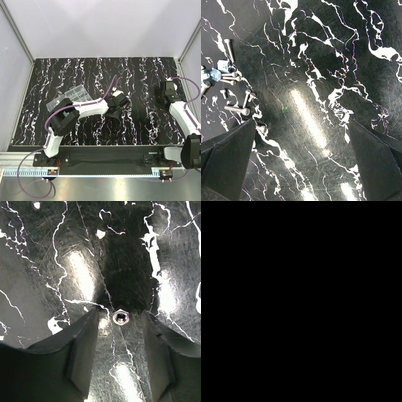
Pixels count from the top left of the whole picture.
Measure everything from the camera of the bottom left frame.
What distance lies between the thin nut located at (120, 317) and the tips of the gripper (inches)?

0.4

